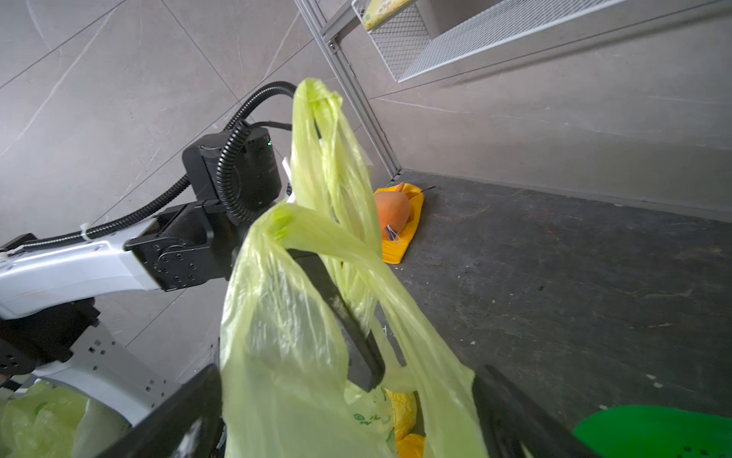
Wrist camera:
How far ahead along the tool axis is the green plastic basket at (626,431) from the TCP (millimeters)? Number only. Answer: 44
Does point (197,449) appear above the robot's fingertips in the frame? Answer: no
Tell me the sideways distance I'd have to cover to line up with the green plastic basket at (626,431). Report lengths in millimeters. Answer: 197 to the right
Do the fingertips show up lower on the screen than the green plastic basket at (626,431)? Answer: no
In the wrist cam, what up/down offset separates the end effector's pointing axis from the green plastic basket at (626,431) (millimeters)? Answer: 116 down
